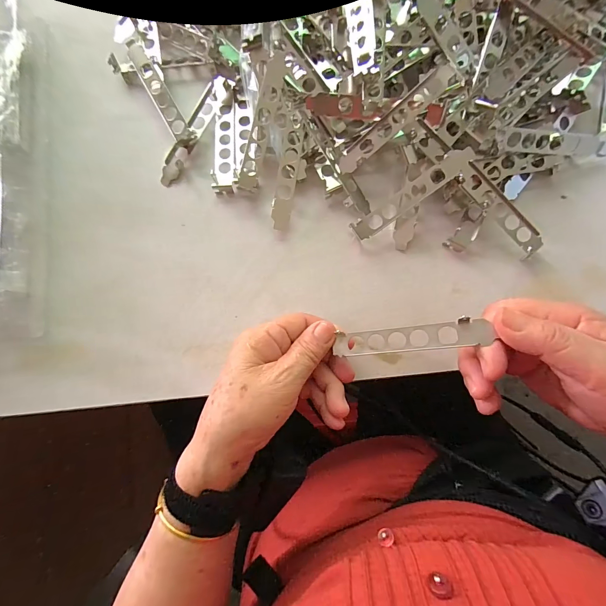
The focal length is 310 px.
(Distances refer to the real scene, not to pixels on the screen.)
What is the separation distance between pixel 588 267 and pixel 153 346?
0.414 metres

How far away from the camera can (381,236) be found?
0.299m

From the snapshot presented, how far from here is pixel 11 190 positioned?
29.7cm

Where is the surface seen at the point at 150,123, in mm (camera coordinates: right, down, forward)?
(-155, -182, 314)

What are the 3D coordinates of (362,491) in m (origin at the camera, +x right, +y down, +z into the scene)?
(0.064, 0.202, 0.333)

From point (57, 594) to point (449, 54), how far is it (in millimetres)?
908

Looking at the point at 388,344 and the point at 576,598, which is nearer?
the point at 576,598

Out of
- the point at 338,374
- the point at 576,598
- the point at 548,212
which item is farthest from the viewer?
the point at 548,212

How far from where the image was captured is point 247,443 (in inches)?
8.31

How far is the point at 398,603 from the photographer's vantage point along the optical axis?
16.6 centimetres

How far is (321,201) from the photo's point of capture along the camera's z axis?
30.4 cm

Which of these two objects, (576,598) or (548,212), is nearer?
(576,598)

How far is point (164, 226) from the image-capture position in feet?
0.998

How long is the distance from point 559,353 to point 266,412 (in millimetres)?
183

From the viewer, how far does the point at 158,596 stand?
8.43 inches

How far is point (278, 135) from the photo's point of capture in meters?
0.285

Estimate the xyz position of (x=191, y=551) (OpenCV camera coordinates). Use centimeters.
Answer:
(-7.8, 17.6, 21.9)

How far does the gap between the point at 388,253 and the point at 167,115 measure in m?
0.256

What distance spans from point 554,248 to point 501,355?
0.164 metres

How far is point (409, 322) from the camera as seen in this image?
0.287 m

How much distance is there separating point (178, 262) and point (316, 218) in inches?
5.54

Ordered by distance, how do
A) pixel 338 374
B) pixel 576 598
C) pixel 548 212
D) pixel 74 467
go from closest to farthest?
pixel 576 598 → pixel 338 374 → pixel 548 212 → pixel 74 467
